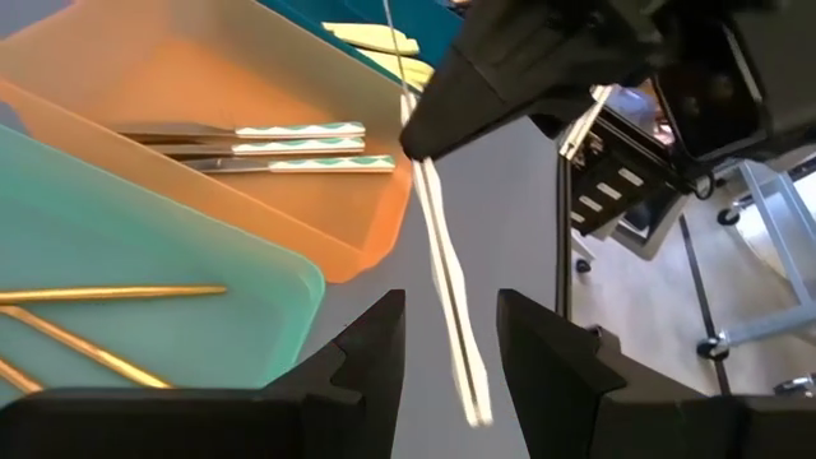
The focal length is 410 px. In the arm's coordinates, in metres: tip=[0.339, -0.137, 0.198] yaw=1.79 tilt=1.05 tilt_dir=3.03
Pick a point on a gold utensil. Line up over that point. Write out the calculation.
Gold utensil: pixel (106, 358)
Going straight down, the gripper lands at: (274, 427)
Offset right in the image ≈ -0.098 m
Offset up in the image ≈ 0.026 m
Image right, in the arm's axes = (cos(yaw), sin(yaw)) = (cos(1.79), sin(1.79)) = (-0.217, 0.976)
Image up, in the arm's axes = (-sin(yaw), cos(yaw)) = (-0.976, -0.217)
Move = offset right × image right + offset up × image up = -0.098 × (-0.217, 0.976) + 0.026 × (-0.976, -0.217) = (-0.004, -0.101) m
Target = tip + move = (0.339, -0.137) + (-0.004, -0.101) = (0.335, -0.238) m
Length of the move = √((-0.004)² + (-0.101)²) = 0.101 m
Lined up before the move (within 0.02 m)? 0.101 ≥ 0.02, so no
